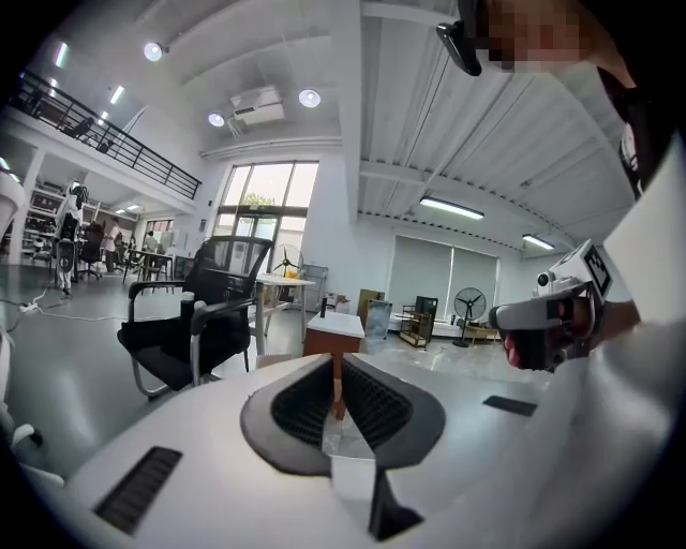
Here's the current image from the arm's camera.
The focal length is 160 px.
nearer of point (293,125) and point (229,273):
Point (229,273)
point (366,272) z-depth:
3.9 m
3D dist point (366,272) to point (293,125):
4.9 m
true distance point (229,273) to point (352,339):
0.9 m
